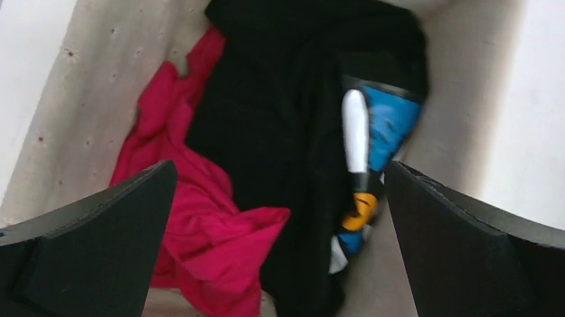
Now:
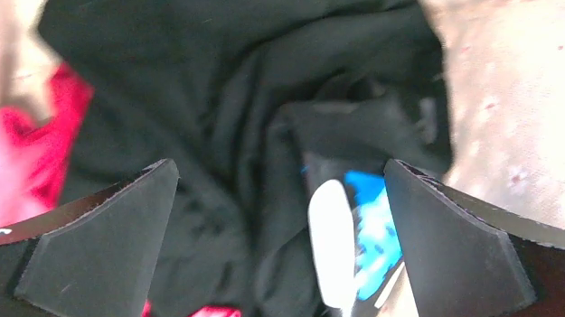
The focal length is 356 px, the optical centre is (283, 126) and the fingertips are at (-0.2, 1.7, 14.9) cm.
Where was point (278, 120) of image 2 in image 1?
[328, 62]
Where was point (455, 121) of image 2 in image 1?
[431, 75]
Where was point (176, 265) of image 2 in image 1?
[258, 157]
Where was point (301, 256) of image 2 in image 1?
[336, 143]
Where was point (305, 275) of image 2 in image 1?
[338, 155]
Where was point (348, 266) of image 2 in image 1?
[365, 146]
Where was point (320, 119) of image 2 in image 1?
[352, 58]
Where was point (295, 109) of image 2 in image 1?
[338, 52]
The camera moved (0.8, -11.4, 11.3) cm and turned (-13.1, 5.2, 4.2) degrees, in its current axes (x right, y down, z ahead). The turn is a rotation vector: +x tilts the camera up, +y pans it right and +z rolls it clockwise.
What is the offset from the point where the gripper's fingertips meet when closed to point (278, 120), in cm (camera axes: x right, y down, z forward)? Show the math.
Same point in image 1: (328, 62)
Lens distortion: small
Without the rotation = (328, 62) rotated by (13.1, -5.2, -4.2) degrees = (289, -29)
Parallax in y = -29 - 120 = -149 px
Pixels from centre = -29 - 126 = -155 px
Depth = (focal length · move down - pixels from centre · move ahead) / parallax = (356 · (-11.4) - (-155) · 11.3) / (-149) = (-4058.4 - (-1751.5)) / (-149) = -2306.9 / (-149) = 15.5 cm
Right of the camera = (x - centre x) · depth / focal length = (278 - 283) · 15.5 / 356 = -0.2 cm
Down from the camera = (y - centre y) · depth / focal length = (120 - 126) · 15.5 / 356 = -0.3 cm
Offset = (right, down, depth) - fingertips = (-0.2, -0.3, 15.5) - (-0.2, 1.7, 14.9) = (0.0, -2.0, 0.6) cm
Between the fingers? no
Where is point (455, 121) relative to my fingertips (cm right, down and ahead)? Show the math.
Same point in image 1: (431, 75)
Lens distortion: small
Without the rotation = (431, 75) rotated by (13.1, -5.2, -4.2) degrees = (395, -19)
Parallax in y = -19 - 121 = -140 px
Pixels from centre = -19 - 126 = -145 px
Depth = (focal length · move down - pixels from centre · move ahead) / parallax = (356 · (-11.4) - (-145) · 11.3) / (-140) = (-4058.4 - (-1638.5)) / (-140) = -2419.9 / (-140) = 17.3 cm
Right of the camera = (x - centre x) · depth / focal length = (455 - 283) · 17.3 / 356 = 8.4 cm
Down from the camera = (y - centre y) · depth / focal length = (121 - 126) · 17.3 / 356 = -0.2 cm
Offset = (right, down, depth) - fingertips = (8.4, -0.2, 17.3) - (-0.2, 1.7, 14.9) = (8.6, -1.9, 2.4) cm
Between the fingers? no
